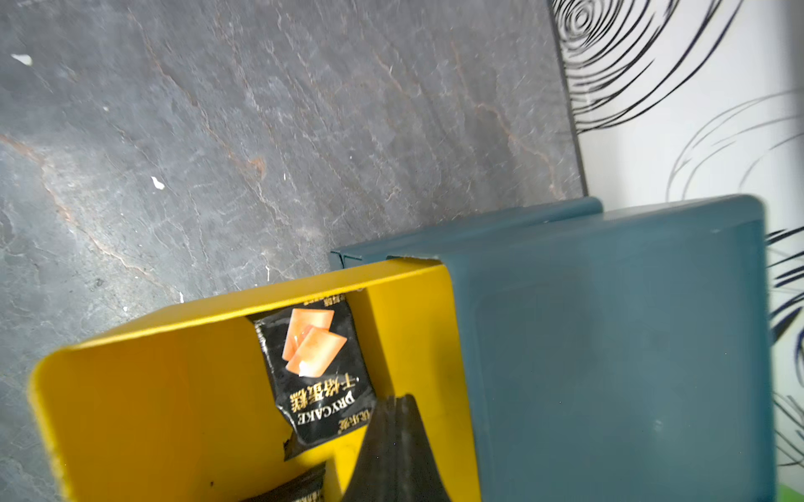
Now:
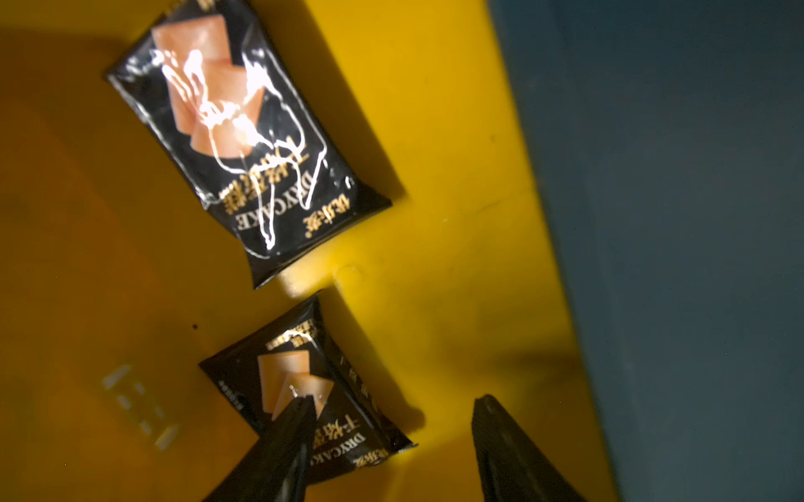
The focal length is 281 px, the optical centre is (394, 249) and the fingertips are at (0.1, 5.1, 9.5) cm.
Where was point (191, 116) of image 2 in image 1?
[294, 352]
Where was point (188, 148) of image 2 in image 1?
[283, 368]
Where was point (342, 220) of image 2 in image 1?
[361, 424]
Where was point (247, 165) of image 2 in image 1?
[315, 381]
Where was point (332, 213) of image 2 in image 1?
[357, 419]
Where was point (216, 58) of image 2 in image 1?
[321, 327]
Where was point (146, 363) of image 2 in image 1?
out of view
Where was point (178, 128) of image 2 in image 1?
[282, 357]
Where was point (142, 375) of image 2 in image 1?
out of view
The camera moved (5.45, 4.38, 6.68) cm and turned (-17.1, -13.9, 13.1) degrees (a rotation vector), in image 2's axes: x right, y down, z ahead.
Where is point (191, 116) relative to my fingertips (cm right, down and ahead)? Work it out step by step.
Same point in image 1: (294, 352)
Lens distortion: small
Without the rotation = (294, 352) rotated by (17.1, 13.9, -13.1) degrees = (384, 272)
Disparity in x = 384 - 191 = 193 px
Pixels from centre = 384 - 394 = -10 px
Depth = (focal length * move right - pixels from centre * move ahead) / disparity = (281 * 5.45 - (-10) * 6.68) / 193 = (1531.45 - (-66.8)) / 193 = 1598.25 / 193 = 8.3 cm
Right of the camera: about -6.0 cm
Down from the camera: about -3.7 cm
Offset = (right, down, depth) - fingertips = (-6.0, -3.7, 8.3) - (0.1, 5.1, 9.5) = (-6.1, -8.8, -1.2) cm
Would the fingertips close on that exact spot? no
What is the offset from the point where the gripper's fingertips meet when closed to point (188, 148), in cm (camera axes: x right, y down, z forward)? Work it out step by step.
Same point in image 1: (283, 368)
Lens distortion: small
Without the rotation = (283, 368) rotated by (17.1, 13.9, -13.1) degrees = (378, 286)
Disparity in x = 378 - 188 = 190 px
Pixels from centre = 378 - 394 = -16 px
Depth = (focal length * move right - pixels from centre * move ahead) / disparity = (281 * 5.45 - (-16) * 6.68) / 190 = (1531.45 - (-106.88)) / 190 = 1638.33 / 190 = 8.6 cm
Right of the camera: about -6.3 cm
Down from the camera: about -2.9 cm
Offset = (right, down, depth) - fingertips = (-6.3, -2.9, 8.6) - (0.1, 5.1, 9.5) = (-6.4, -8.0, -0.9) cm
Would the fingertips close on that exact spot? no
